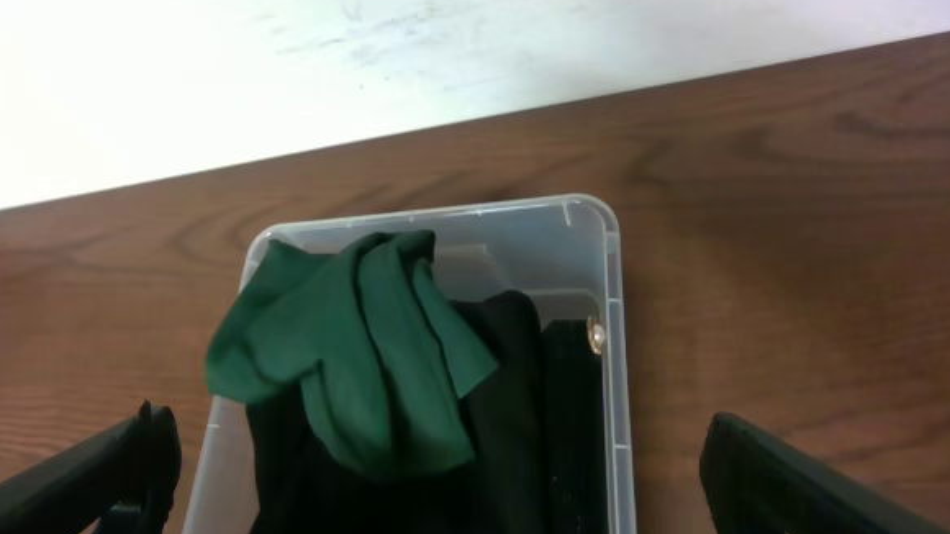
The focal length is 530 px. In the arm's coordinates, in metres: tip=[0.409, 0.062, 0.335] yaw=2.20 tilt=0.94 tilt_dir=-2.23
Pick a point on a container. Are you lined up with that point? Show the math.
Container: pixel (533, 244)
Spot straight below the gripper: (592, 499)
Gap right in the picture ≈ -0.028 m
Gap up in the picture ≈ 0.179 m
Picture right, in the arm's axes = (cos(yaw), sin(yaw)) = (cos(2.20), sin(2.20)) = (-0.589, 0.808)
Picture up, in the arm's axes = (-sin(yaw), cos(yaw)) = (-0.808, -0.589)
Move = gap right × picture right + gap up × picture up = -0.028 × (-0.589, 0.808) + 0.179 × (-0.808, -0.589) = (-0.128, -0.128) m
Target = tip + move = (0.409, 0.062) + (-0.128, -0.128) = (0.281, -0.066) m
Distance to move = √((-0.128)² + (-0.128)²) = 0.181 m
Lined up (within 0.02 m)? 0.181 ≥ 0.02, so no
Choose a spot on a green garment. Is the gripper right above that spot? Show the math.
Green garment: pixel (343, 325)
Spot straight below the gripper: (592, 499)
Gap right in the picture ≈ -0.129 m
Gap up in the picture ≈ 0.095 m
Picture right, in the arm's axes = (cos(yaw), sin(yaw)) = (cos(2.20), sin(2.20)) = (-0.589, 0.808)
Picture up, in the arm's axes = (-sin(yaw), cos(yaw)) = (-0.808, -0.589)
Move = gap right × picture right + gap up × picture up = -0.129 × (-0.589, 0.808) + 0.095 × (-0.808, -0.589) = (-0.001, -0.160) m
Target = tip + move = (0.409, 0.062) + (-0.001, -0.160) = (0.408, -0.098) m
Distance to move = √((-0.001)² + (-0.160)²) = 0.160 m
Lined up (within 0.02 m)? 0.160 ≥ 0.02, so no
